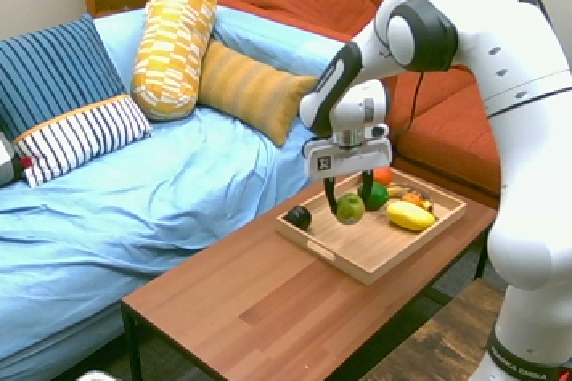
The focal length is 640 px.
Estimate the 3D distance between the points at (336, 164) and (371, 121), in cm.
16.8
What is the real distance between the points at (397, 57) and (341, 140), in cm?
34.1
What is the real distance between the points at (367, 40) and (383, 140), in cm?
36.4
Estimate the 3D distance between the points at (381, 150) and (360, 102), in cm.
21.1
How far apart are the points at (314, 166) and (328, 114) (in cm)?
20.4
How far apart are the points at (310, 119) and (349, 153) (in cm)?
19.9
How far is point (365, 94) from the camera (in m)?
1.25
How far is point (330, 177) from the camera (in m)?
1.43
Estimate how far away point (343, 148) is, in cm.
139.2
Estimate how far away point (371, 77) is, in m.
1.10
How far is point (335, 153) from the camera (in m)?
1.40
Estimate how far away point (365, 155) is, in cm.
141.8
